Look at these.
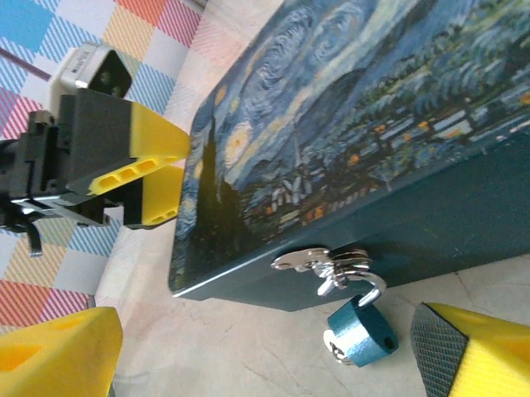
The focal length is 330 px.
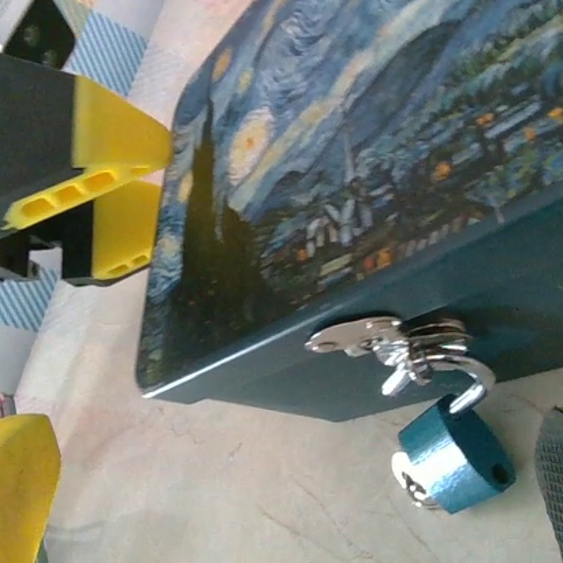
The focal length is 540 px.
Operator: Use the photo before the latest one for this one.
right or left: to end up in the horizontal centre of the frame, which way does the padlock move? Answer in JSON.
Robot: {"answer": "left"}
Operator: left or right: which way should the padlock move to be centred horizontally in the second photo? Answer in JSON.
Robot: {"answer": "left"}
